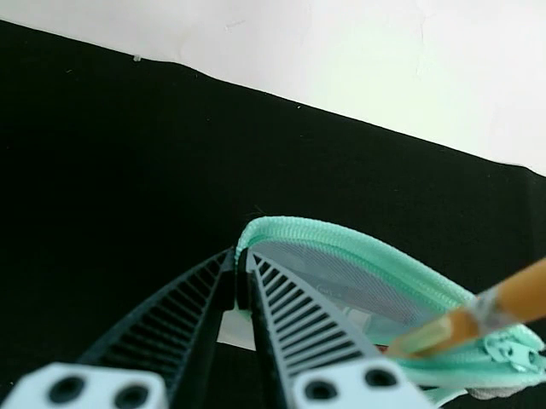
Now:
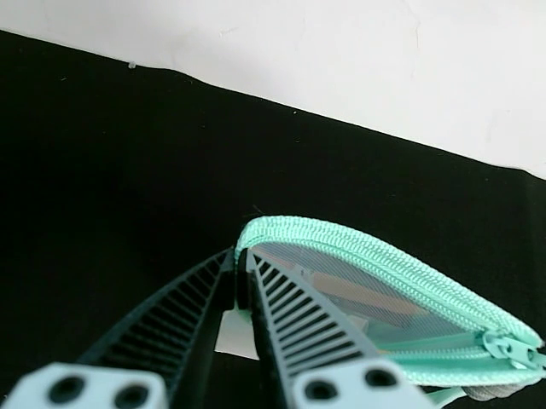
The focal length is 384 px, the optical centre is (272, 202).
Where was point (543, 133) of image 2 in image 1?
[544, 131]
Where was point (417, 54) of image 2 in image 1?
[420, 52]
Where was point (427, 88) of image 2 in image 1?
[430, 85]
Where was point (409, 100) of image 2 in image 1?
[412, 97]
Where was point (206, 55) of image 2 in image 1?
[211, 50]
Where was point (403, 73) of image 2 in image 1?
[406, 70]
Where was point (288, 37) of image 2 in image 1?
[293, 34]
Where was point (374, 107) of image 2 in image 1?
[377, 103]
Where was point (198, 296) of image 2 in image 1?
on the gripper
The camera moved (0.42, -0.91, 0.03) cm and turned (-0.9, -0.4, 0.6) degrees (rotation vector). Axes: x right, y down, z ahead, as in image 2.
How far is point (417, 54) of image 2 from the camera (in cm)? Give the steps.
Same point in image 1: (420, 52)
Lens distortion: small
With the camera's turn undone = (420, 52) rotated by (0.9, 0.4, -0.6) degrees = (422, 43)
Parallax in y = 43 − 54 = -11 px
Pixels from centre = 43 − 202 = -159 px
Depth = (focal length × move down − pixels from centre × move ahead) / parallax = (384 × (-0.91) − (-159) × 0.03) / (-11) = (-349.44 − (-4.77)) / (-11) = -344.67 / (-11) = 31.3 cm
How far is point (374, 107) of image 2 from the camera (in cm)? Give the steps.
Same point in image 1: (377, 103)
Lens distortion: small
With the camera's turn undone = (377, 103) rotated by (0.9, 0.4, -0.6) degrees = (379, 95)
Parallax in y = 95 − 107 = -12 px
Pixels from centre = 95 − 202 = -107 px
Depth = (focal length × move down − pixels from centre × move ahead) / parallax = (384 × (-0.91) − (-107) × 0.03) / (-12) = (-349.44 − (-3.21)) / (-12) = -346.23 / (-12) = 28.9 cm
